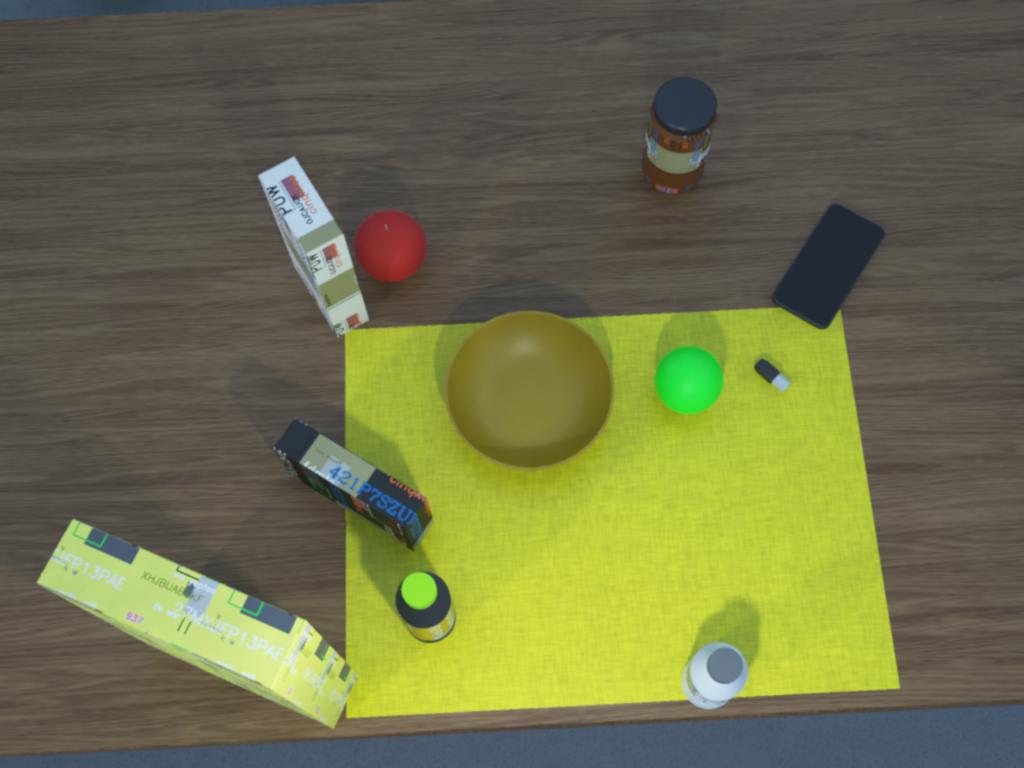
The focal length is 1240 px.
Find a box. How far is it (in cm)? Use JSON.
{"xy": [315, 245], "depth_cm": 113.6}
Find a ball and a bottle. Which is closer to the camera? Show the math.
Ball: at (688, 379), depth ≈ 122.4 cm
Bottle: at (714, 675), depth ≈ 107.3 cm
Depths: 107.3 < 122.4
Closer: bottle
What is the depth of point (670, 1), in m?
1.465
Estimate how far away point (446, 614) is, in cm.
112.5
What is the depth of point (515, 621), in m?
1.209
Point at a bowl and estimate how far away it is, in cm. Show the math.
Location: (529, 390)
Opposite edges: (444, 390), (614, 390)
Span in the image = 614 − 444 = 170 px
Real span ≈ 17.2 cm
Depth = focal length × real span / span in the image = 1240 × 17.2 / 170 = 125.5 cm
